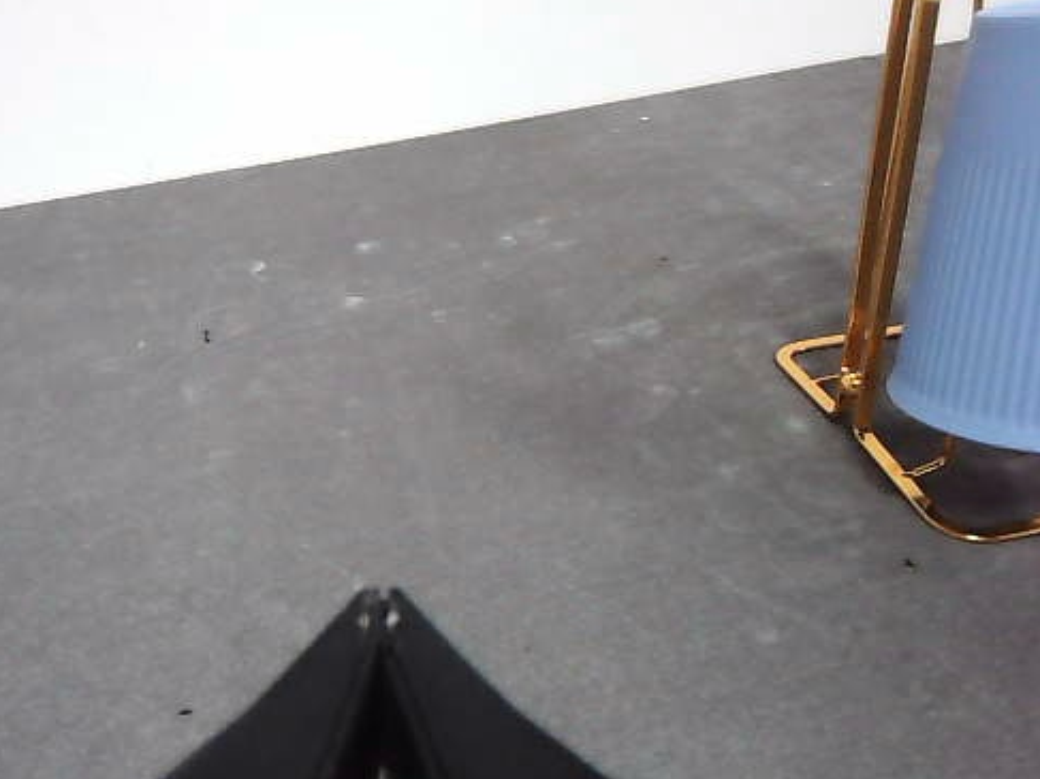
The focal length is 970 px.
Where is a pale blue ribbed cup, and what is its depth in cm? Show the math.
Location: (968, 376)
Endpoints: (967, 65), (967, 436)
Apparent size = 436 − 65 = 371 px
Actual size ≈ 9.8 cm
Distance = focal length × actual size / apparent size = 970 × 9.8 / 371 = 25.6 cm
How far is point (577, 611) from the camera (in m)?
0.300
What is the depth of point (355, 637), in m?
0.112
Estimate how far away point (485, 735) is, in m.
0.090
